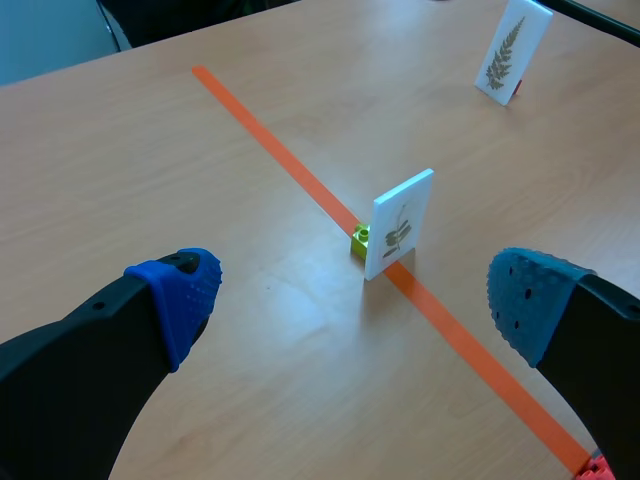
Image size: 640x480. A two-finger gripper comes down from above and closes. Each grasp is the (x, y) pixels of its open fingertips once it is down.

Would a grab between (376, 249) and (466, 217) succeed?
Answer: No

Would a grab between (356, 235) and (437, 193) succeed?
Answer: Yes

